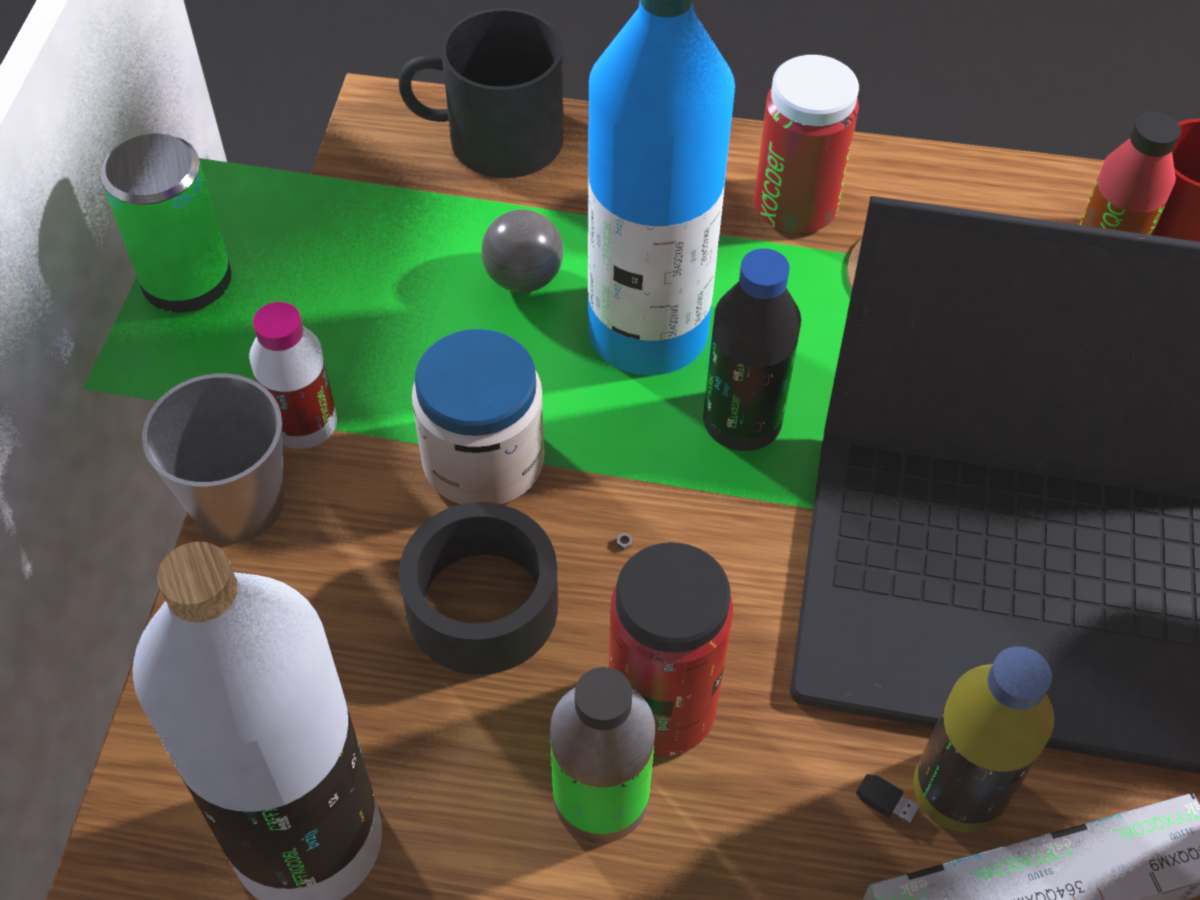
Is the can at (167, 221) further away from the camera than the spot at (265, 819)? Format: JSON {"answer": true}
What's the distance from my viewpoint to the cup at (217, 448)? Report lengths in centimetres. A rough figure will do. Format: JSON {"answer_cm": 101}
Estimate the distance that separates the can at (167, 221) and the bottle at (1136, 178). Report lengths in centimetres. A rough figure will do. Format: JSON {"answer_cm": 66}
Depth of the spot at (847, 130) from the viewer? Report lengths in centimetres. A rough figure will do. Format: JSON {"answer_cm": 108}
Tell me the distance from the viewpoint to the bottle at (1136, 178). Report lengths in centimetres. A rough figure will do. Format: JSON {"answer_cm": 104}
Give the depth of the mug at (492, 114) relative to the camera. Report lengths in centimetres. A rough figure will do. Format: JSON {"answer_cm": 114}
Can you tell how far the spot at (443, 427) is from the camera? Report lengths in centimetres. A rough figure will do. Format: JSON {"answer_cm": 95}
